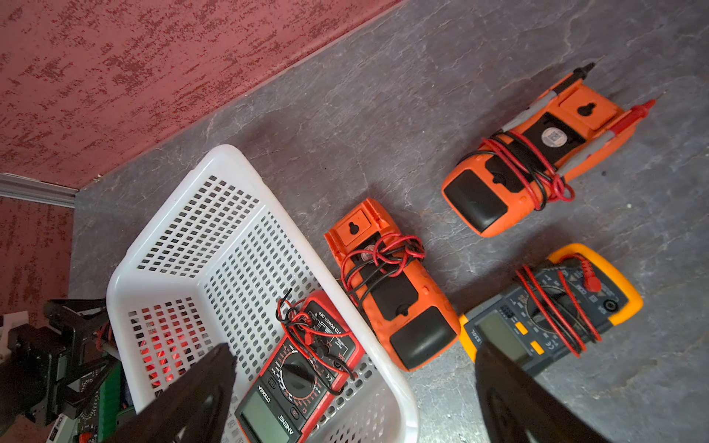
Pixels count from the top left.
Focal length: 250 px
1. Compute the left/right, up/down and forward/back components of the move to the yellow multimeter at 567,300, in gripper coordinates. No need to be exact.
right 185 mm, down 67 mm, forward 99 mm
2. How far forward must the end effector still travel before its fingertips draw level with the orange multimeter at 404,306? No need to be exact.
122 mm
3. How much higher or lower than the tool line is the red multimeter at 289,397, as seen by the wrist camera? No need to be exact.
down 210 mm
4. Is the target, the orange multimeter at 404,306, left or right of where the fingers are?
right
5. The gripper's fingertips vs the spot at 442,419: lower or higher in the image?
higher
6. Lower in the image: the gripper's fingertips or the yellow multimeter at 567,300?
the gripper's fingertips
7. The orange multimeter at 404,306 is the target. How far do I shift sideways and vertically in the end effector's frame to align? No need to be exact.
right 53 mm, down 97 mm
